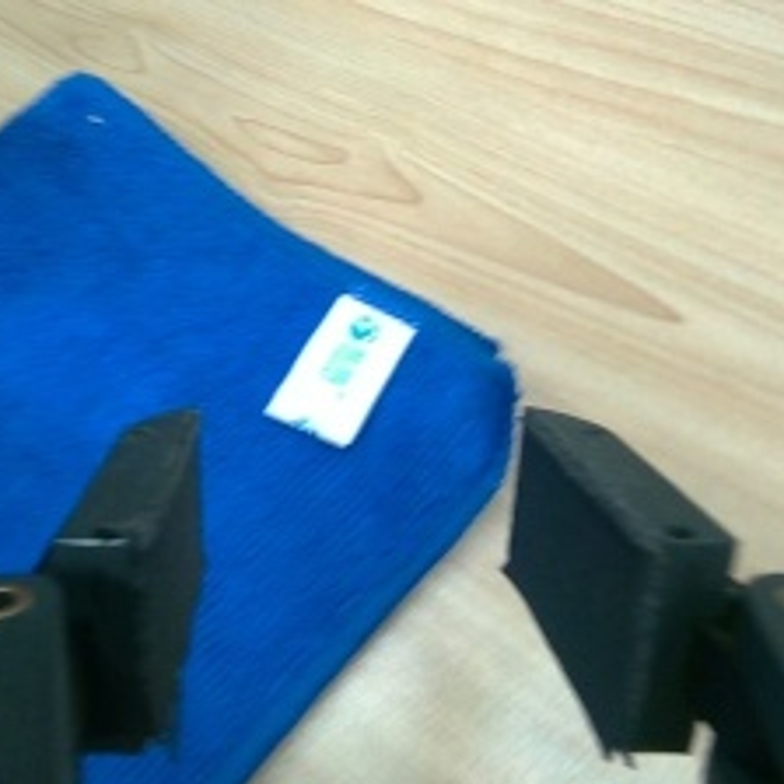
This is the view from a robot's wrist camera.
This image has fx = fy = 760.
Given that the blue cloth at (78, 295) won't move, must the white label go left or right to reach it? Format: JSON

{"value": "left"}

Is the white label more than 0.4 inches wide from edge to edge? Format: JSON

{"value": true}

